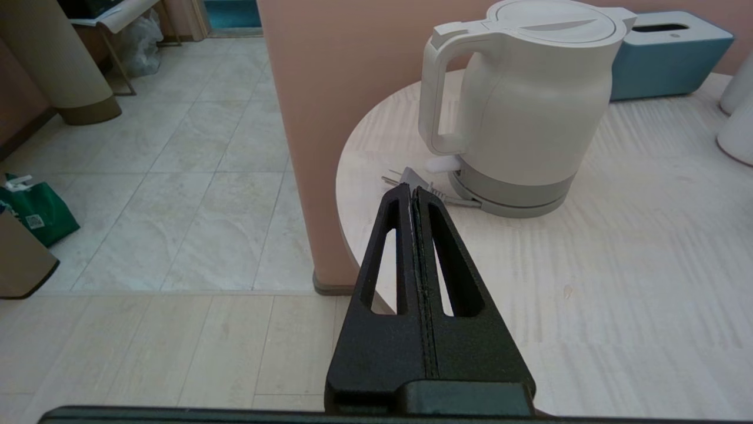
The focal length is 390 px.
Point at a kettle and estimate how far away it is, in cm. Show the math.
Pixel: (517, 106)
Edge pixels: (422, 79), (600, 121)
Size in the image = sqrt((600 - 422)^2 + (121 - 79)^2) = 183 px
Real size ≈ 17.7 cm
Distance from the camera = focal length * real size / size in the image = 390 * 17.7 / 183 = 37.7 cm
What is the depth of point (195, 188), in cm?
161.3
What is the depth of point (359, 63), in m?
0.718
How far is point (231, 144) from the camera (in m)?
1.830
